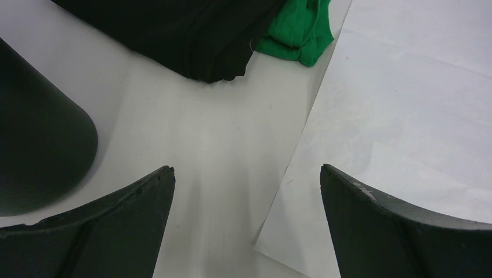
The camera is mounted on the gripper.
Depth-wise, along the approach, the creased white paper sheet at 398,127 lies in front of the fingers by 7.1 cm.
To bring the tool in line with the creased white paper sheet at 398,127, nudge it right.
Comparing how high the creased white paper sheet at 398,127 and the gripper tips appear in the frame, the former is higher.
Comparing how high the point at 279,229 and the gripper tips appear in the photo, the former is lower.
